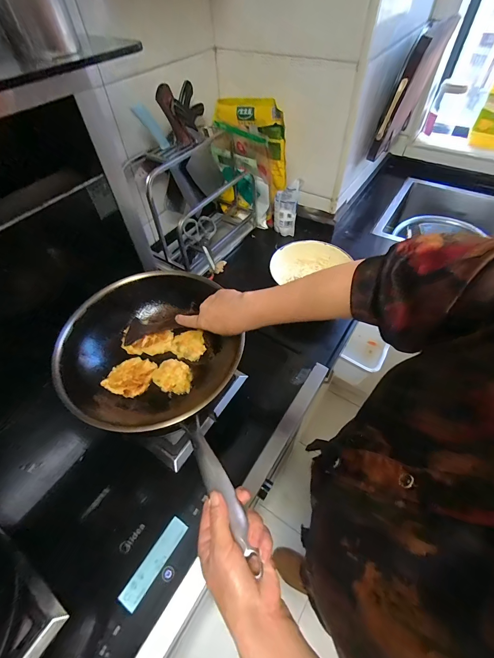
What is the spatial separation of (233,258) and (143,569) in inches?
31.20

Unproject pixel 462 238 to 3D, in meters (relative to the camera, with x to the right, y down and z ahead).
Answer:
(0.230, -0.097, 0.316)

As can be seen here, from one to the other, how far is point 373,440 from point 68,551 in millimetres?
536

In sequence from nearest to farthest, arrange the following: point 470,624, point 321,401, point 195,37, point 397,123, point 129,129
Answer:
point 470,624
point 129,129
point 195,37
point 397,123
point 321,401

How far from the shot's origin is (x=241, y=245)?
913 mm

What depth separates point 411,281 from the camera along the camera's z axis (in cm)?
32.2

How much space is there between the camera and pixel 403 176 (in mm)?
1142

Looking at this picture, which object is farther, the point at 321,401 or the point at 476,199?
the point at 321,401

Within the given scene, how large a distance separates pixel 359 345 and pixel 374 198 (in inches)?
29.76

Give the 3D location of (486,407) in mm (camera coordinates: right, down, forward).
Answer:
(177, 58, 219)

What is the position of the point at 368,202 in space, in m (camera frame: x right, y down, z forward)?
(0.507, -0.525, 1.233)

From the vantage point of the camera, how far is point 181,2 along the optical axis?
0.738 meters

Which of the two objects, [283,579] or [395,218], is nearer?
[283,579]

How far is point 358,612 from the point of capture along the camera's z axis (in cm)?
22.9

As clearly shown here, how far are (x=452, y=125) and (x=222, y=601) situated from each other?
60.16 inches

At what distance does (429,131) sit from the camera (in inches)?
43.86

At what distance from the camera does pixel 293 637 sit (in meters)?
0.284

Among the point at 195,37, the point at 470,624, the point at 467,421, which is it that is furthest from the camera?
the point at 195,37

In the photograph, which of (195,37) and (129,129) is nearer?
(129,129)

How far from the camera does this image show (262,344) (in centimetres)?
69.2

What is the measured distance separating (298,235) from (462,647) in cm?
91.5

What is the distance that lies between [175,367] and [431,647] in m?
0.471

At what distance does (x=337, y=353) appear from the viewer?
0.810 meters
